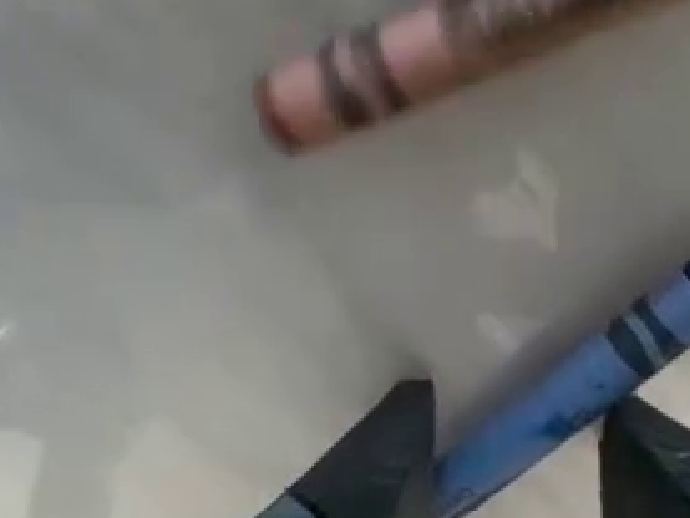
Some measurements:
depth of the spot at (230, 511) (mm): 115
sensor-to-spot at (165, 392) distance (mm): 108
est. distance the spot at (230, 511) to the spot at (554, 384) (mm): 50
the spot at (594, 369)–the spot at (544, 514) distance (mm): 29
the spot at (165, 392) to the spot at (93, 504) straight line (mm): 22
